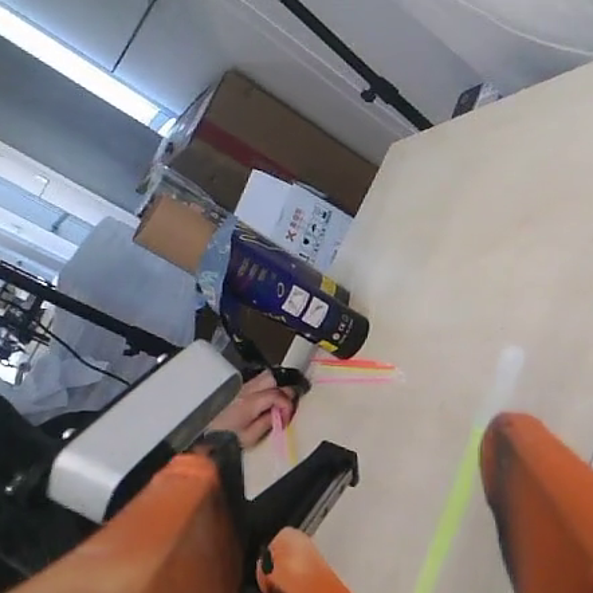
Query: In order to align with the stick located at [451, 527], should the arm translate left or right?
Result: Right
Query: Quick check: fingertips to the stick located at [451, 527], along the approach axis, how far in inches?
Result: 12 in
